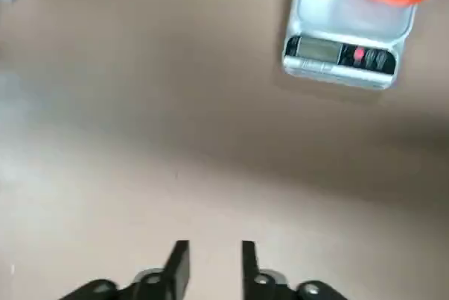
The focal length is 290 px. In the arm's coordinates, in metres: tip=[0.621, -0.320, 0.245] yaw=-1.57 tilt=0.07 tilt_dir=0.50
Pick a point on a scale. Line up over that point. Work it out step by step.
Scale: at (346, 37)
Where the gripper would land: (234, 185)
Error right in the picture ≈ 0.140 m
Error up in the picture ≈ 0.188 m
Picture right, in the arm's axes = (cos(yaw), sin(yaw)) = (cos(-1.57), sin(-1.57)) = (0.001, -1.000)
Picture up, in the arm's axes = (-sin(yaw), cos(yaw)) = (1.000, 0.001)
Move = error right × picture right + error up × picture up = 0.140 × (0.001, -1.000) + 0.188 × (1.000, 0.001) = (0.188, -0.140) m
Target = tip + move = (0.621, -0.320) + (0.188, -0.140) = (0.809, -0.460) m
Distance to move = √(0.188² + (-0.140)²) = 0.234 m
Already lined up (within 0.02 m)? 0.234 ≥ 0.02, so no
